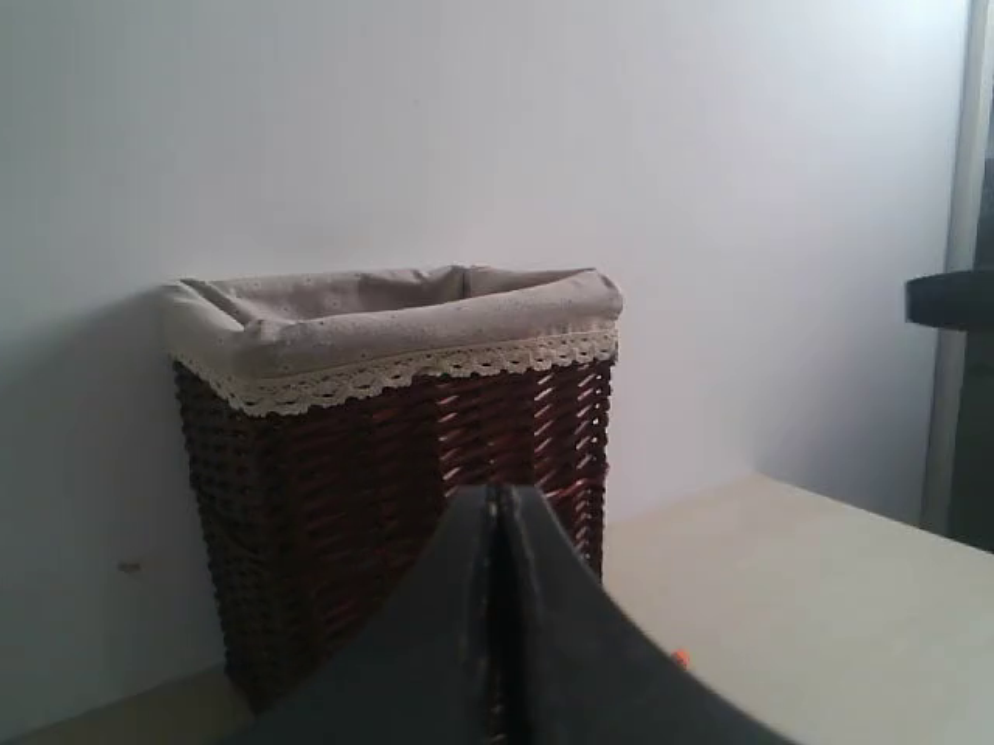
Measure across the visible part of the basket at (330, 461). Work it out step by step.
Real size ~ 33.8 cm
Opposite edges: (195, 497), (605, 475)
Size in pixels = sqrt((605 - 195)**2 + (497 - 475)**2) = 411 px
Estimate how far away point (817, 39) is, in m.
1.051
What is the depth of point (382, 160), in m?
0.726
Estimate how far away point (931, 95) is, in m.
1.231
